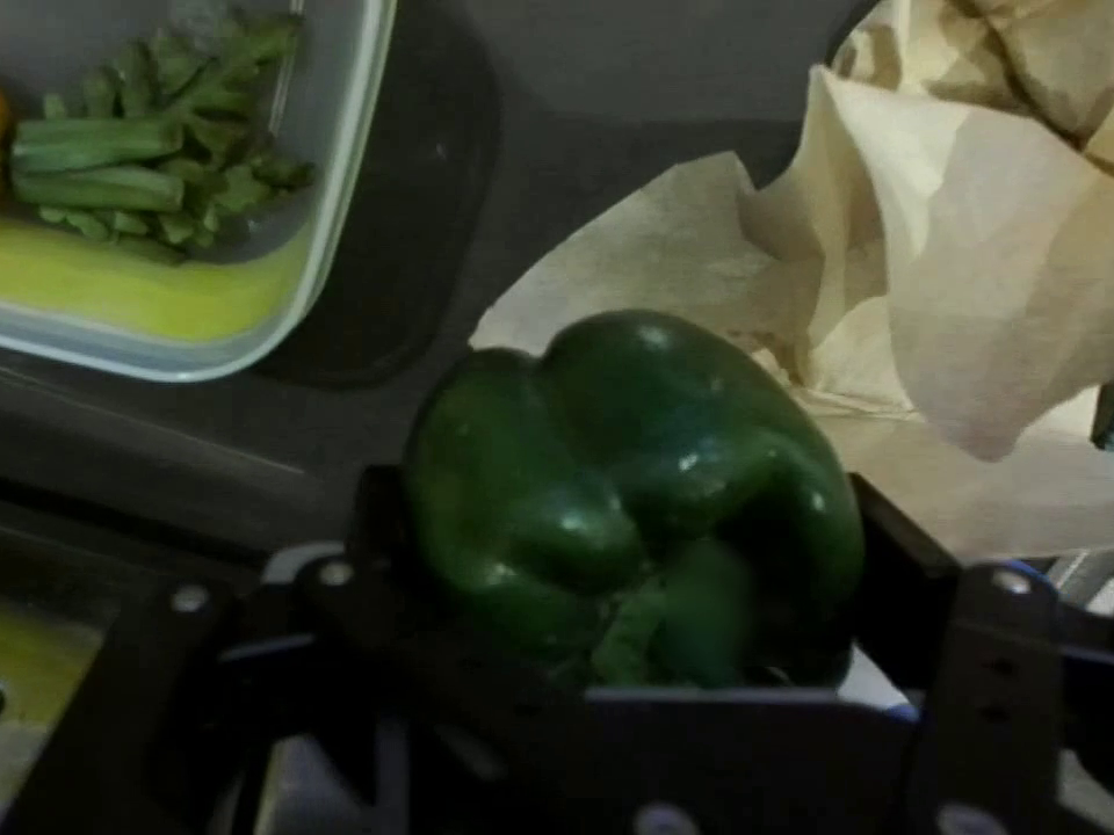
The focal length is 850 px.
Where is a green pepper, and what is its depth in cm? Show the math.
Location: (637, 525)
Endpoints: (410, 499), (854, 499)
Apparent size = 854 - 410 = 444 px
True size ≈ 6.8 cm
Distance from the camera = focal length × true size / apparent size = 850 × 6.8 / 444 = 13.0 cm
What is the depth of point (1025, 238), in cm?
18.7
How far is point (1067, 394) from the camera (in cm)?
15.6
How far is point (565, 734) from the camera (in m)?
0.080
